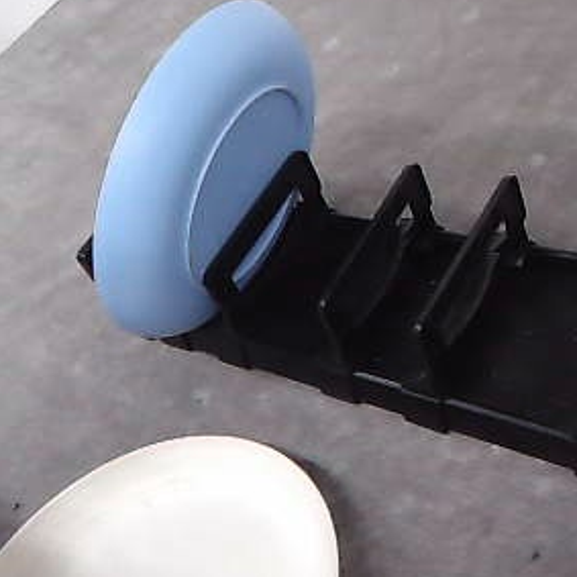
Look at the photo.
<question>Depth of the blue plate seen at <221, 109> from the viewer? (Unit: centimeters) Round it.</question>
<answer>46 centimeters</answer>
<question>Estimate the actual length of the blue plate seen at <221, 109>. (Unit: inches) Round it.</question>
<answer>7 inches</answer>
